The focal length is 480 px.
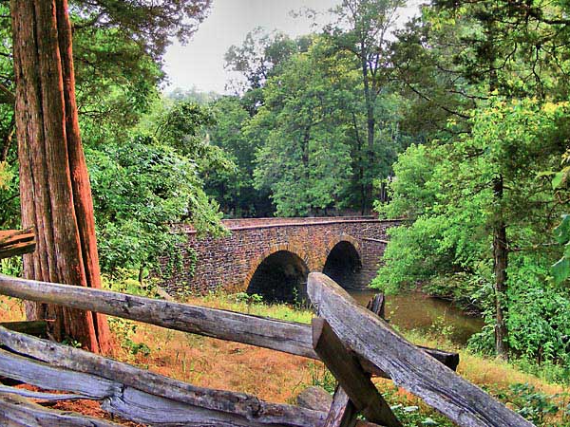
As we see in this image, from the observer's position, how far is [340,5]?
2886cm

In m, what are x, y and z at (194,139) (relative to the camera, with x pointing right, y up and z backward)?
(-2.01, 1.66, -10.61)

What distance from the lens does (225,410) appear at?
6.83ft

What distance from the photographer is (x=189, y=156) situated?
9.44m

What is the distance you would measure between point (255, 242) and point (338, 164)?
540 inches

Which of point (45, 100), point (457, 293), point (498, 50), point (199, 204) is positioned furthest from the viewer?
point (457, 293)

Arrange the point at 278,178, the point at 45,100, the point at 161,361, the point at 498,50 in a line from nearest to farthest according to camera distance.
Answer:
1. the point at 45,100
2. the point at 161,361
3. the point at 498,50
4. the point at 278,178

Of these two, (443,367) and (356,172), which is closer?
(443,367)

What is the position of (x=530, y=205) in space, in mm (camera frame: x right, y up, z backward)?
(4126, 136, -7975)

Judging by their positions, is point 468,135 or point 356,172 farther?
point 356,172

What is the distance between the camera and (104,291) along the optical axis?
250 centimetres

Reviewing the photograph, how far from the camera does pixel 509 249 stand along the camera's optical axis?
32.2ft

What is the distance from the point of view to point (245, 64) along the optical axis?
38.0 meters

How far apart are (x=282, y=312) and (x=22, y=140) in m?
6.56

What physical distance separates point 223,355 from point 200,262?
398 inches

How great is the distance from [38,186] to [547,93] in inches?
299

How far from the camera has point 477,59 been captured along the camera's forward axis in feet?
24.4

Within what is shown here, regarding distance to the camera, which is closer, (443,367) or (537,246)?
(443,367)

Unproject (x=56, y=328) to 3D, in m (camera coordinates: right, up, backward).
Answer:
(-1.77, -0.89, -3.71)

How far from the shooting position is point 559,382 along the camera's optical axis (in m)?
6.99

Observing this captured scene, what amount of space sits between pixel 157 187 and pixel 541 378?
21.2 feet

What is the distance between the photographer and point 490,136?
884cm

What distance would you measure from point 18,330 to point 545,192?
8.33 metres
